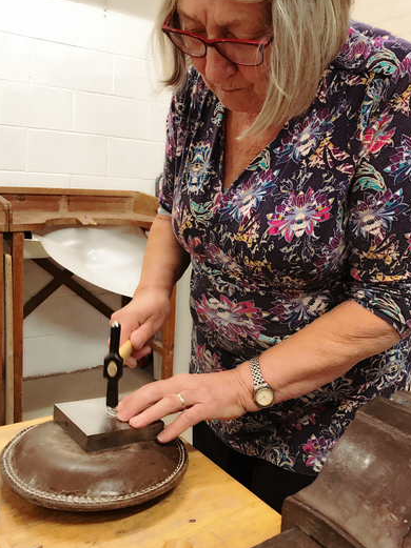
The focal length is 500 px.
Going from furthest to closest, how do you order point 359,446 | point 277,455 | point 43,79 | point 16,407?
point 43,79 > point 16,407 > point 277,455 > point 359,446

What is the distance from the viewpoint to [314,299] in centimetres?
95

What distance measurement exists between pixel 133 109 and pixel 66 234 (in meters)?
1.02

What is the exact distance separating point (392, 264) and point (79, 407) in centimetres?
58

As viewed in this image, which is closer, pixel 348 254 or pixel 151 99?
pixel 348 254

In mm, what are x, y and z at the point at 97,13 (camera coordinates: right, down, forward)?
(-605, -1464, 2767)

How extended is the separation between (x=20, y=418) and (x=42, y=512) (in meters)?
1.66

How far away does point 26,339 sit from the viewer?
299 cm

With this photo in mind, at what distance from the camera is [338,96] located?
0.85 m

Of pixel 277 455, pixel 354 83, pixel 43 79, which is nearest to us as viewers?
pixel 354 83

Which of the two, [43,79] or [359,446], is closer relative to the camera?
[359,446]

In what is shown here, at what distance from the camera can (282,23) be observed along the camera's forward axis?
765mm

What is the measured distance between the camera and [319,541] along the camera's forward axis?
0.62 metres

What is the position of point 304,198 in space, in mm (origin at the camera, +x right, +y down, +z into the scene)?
(169, -130, 862)

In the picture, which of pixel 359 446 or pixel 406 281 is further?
pixel 406 281

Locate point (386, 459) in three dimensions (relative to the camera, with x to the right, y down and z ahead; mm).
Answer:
(226, 232, 639)

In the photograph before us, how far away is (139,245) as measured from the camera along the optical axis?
2.59 meters

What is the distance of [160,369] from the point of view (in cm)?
301

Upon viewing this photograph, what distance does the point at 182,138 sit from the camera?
43.8 inches

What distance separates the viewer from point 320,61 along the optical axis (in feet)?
2.72

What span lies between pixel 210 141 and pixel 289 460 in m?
0.66

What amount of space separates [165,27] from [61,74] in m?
2.07

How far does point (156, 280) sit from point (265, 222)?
0.39m
